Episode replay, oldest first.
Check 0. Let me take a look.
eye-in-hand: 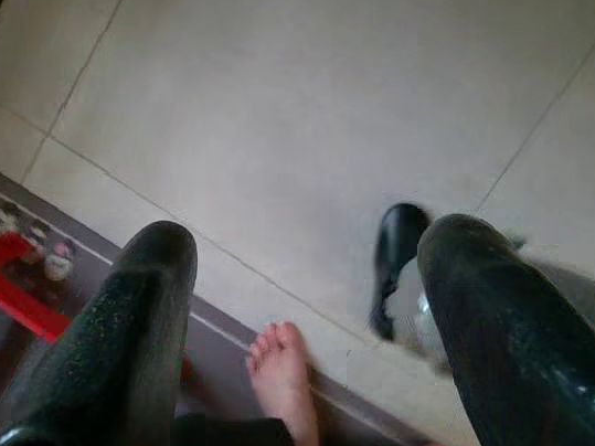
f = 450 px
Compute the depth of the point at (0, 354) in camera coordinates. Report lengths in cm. 71.2
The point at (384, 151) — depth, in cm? 62.8
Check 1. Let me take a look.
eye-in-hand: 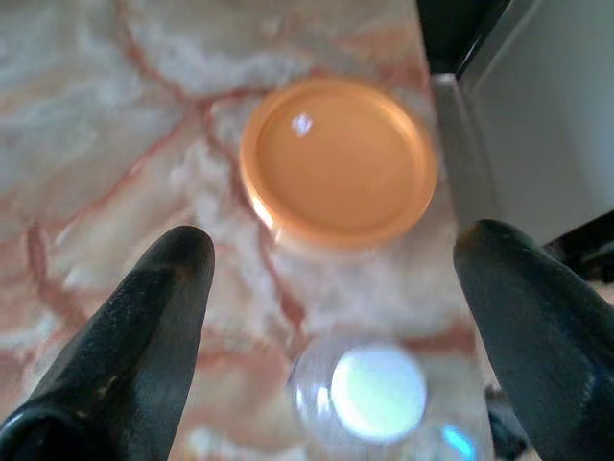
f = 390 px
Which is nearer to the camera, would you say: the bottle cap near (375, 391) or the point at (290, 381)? bottle cap near (375, 391)
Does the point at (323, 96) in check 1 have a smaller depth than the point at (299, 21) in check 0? yes
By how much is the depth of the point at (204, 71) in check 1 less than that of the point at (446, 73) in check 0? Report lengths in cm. 27.4
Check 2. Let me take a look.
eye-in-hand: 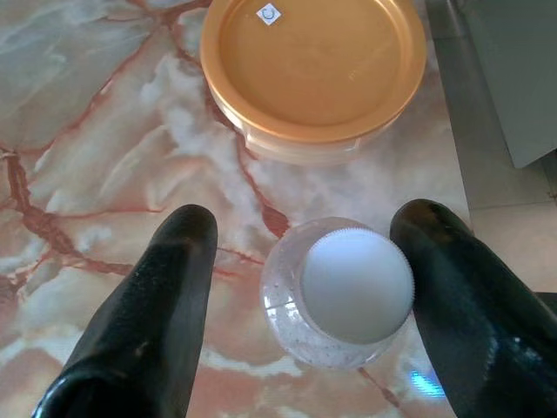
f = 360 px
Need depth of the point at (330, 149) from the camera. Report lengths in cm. 18.9
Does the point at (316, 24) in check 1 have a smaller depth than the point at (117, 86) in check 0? yes
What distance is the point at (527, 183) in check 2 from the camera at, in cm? 96.3
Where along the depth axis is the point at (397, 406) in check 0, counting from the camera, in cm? 66.0
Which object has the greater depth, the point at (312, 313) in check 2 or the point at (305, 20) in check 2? point at (305, 20) in check 2
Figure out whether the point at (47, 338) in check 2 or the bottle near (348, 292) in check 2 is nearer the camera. bottle near (348, 292) in check 2
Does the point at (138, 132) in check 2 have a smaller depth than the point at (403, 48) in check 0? yes
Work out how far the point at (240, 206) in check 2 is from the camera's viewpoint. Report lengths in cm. 23.2
